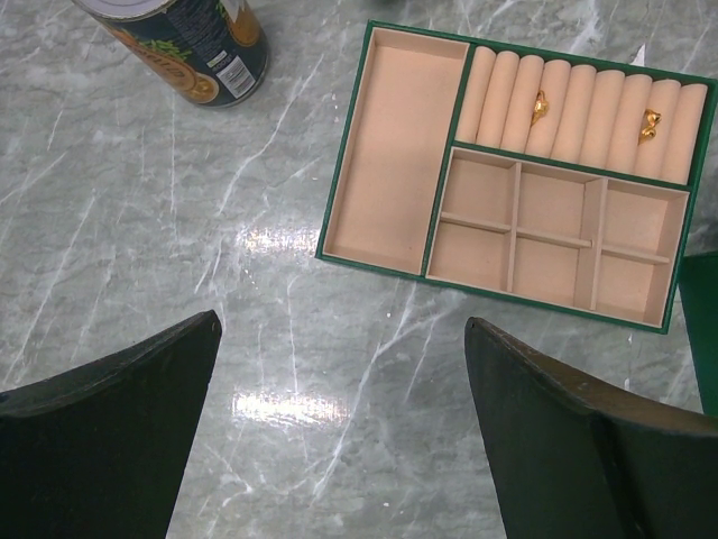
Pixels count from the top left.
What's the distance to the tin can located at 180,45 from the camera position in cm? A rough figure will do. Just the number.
23
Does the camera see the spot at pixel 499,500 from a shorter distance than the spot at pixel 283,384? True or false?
true
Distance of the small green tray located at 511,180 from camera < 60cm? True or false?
true
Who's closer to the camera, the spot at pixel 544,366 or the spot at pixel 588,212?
spot at pixel 544,366
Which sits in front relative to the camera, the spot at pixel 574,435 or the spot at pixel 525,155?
spot at pixel 574,435
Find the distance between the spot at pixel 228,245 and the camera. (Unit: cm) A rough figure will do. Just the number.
30
